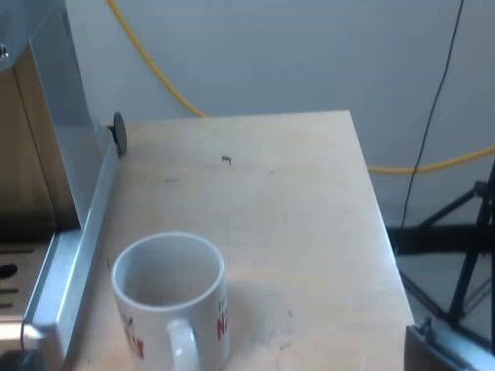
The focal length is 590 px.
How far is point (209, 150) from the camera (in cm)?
72.7
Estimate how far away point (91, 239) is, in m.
0.55
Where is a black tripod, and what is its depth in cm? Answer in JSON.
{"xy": [476, 234], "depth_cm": 126.3}
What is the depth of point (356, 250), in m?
0.57
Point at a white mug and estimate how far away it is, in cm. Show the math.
Pixel: (172, 315)
Endpoints: (124, 328), (228, 322)
Span in pixels = √((228 - 124)² + (328 - 322)²) = 104 px
Physical span ≈ 7.7 cm
Depth = focal length × physical span / span in pixels = 590 × 7.7 / 104 = 43.7 cm
